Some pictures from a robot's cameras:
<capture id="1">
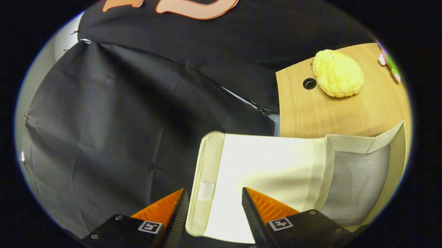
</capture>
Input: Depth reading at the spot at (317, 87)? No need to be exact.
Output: 15 inches.
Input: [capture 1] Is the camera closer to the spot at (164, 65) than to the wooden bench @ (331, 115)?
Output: No.
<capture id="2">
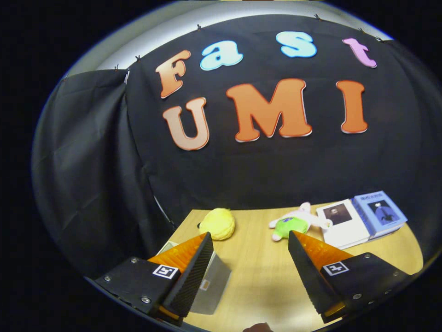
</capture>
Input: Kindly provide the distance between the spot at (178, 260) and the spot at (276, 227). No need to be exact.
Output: 20 inches.
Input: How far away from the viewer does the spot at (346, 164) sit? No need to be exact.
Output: 22 inches.
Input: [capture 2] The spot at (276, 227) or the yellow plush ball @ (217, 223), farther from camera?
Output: The yellow plush ball @ (217, 223).
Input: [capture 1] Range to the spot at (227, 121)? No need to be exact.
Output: 30 inches.
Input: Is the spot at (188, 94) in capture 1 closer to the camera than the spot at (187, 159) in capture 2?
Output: Yes.
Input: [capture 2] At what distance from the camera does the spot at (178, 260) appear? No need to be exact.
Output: 4 inches.
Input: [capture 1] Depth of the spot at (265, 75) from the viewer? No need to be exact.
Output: 27 inches.
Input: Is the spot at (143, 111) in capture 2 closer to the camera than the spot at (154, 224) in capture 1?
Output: No.
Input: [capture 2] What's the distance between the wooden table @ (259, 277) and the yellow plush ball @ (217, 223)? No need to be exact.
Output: 11 inches.
